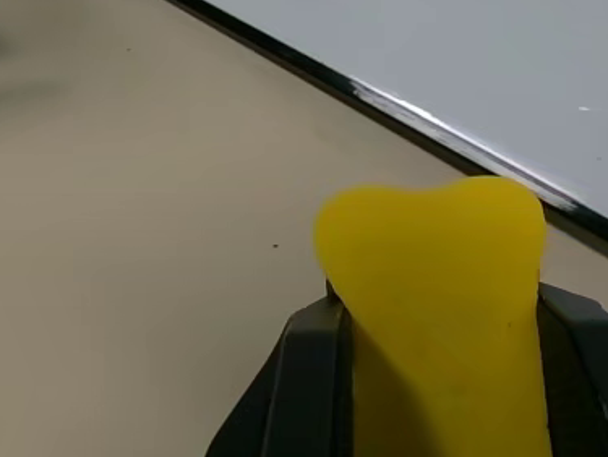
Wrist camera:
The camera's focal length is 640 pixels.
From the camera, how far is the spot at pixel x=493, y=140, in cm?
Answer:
Approximately 16.2 centimetres.
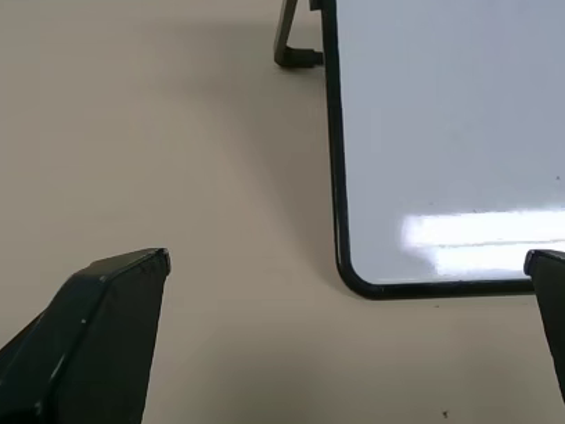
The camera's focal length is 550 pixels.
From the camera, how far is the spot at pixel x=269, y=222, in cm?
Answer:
Approximately 21.1 centimetres.
